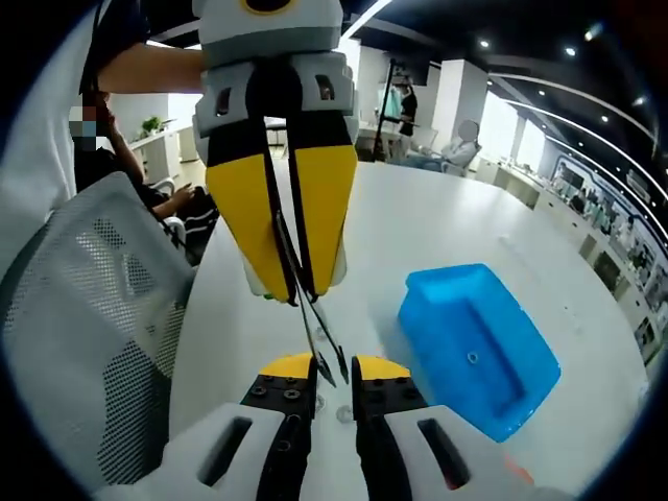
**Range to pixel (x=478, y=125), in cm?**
~173 centimetres.

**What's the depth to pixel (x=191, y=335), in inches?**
~7 inches.

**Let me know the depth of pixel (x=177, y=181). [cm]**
~229 centimetres.

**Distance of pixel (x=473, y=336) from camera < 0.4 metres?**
Yes.

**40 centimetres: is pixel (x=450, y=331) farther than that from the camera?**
No.

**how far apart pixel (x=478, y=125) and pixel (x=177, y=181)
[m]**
~3.74 metres.

